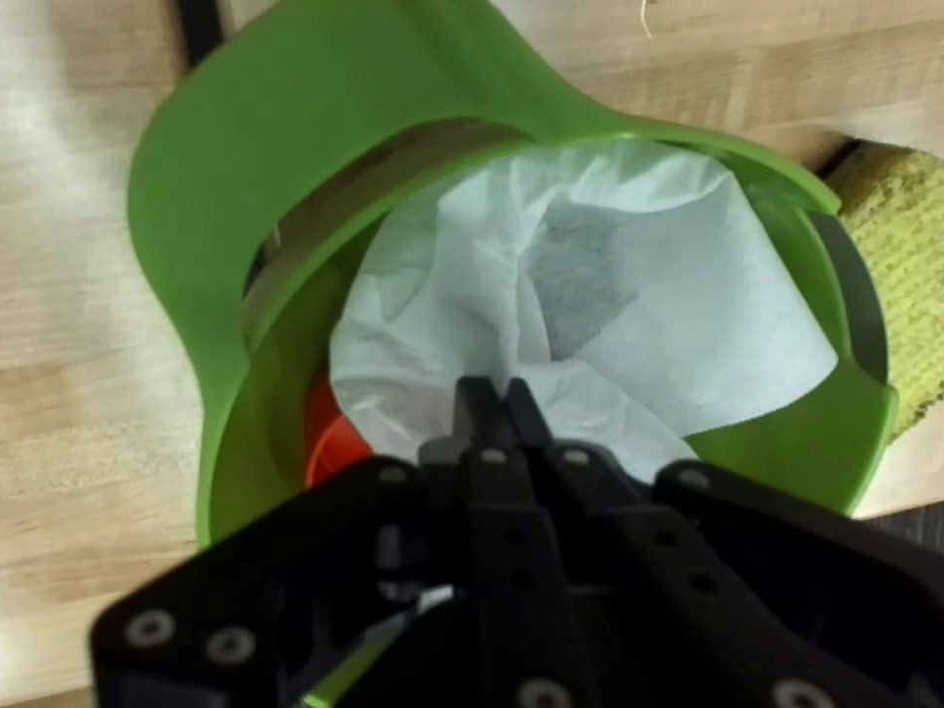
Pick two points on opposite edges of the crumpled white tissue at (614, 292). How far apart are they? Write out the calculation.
Actual size ≈ 10.9 cm
Opposite edges: (361, 434), (754, 214)
Size in the image = sqrt((754 - 361)^2 + (434 - 214)^2) = 450 px
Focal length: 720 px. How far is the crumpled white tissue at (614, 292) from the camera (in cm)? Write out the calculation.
Distance = focal length * actual size / size in the image = 720 * 10.9 / 450 = 17.4 cm
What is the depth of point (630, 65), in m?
0.229
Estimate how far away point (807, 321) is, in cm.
17.8
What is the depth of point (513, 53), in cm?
13.6
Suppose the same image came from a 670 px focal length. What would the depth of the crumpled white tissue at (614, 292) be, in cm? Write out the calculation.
Distance = focal length * actual size / size in the image = 670 * 10.9 / 450 = 16.2 cm
